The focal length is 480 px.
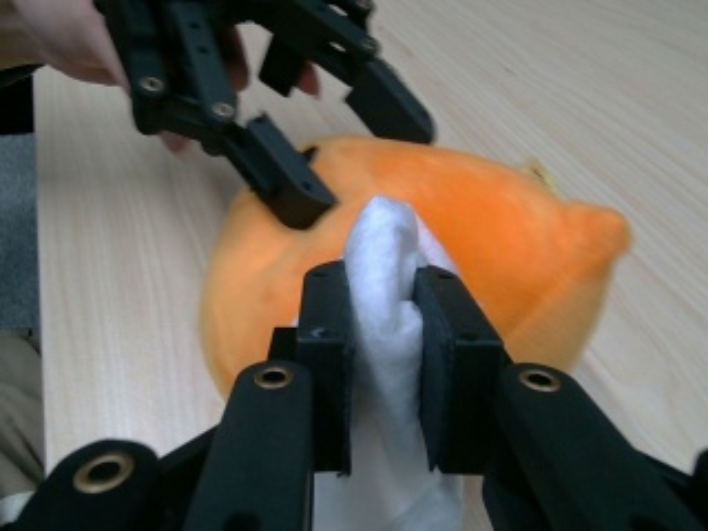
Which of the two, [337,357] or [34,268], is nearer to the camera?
[337,357]

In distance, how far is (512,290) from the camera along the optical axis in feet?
0.40

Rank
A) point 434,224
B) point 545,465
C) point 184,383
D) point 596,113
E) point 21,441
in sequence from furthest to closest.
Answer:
point 596,113
point 21,441
point 184,383
point 434,224
point 545,465

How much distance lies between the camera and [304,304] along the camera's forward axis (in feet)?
0.27

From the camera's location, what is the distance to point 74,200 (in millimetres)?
273

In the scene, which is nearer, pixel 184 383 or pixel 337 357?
pixel 337 357

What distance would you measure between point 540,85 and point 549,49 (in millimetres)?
58

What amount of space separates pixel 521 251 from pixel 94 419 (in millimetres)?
175

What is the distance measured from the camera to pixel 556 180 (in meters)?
0.29

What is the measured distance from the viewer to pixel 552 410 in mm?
62

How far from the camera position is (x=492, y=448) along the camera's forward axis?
0.236 ft

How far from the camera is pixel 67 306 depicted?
22.5cm

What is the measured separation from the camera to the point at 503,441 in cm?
6.8

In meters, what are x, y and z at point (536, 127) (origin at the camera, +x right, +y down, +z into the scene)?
(0.121, -0.092, 0.326)

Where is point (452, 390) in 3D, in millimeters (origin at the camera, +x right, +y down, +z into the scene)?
(15, 19, 73)

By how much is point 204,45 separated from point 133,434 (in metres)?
0.15

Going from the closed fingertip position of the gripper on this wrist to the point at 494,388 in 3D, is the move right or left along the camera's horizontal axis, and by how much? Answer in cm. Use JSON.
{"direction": "right", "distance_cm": 1.7}

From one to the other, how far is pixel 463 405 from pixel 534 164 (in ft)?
0.84

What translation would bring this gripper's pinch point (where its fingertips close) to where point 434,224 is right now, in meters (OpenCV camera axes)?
(0.020, -0.018, 0.028)

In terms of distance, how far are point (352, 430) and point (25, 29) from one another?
22.0 cm

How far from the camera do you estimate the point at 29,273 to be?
107.0cm

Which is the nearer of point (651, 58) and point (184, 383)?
point (184, 383)

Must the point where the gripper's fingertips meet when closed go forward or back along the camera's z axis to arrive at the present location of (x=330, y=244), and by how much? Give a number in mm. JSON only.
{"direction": "forward", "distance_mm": 23}

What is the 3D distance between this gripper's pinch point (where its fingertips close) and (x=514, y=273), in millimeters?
42

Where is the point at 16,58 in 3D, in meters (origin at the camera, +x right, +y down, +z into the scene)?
(-0.160, -0.098, 0.218)

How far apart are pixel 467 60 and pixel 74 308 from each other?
32.9cm

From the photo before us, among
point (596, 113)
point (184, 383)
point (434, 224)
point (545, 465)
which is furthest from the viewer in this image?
point (596, 113)
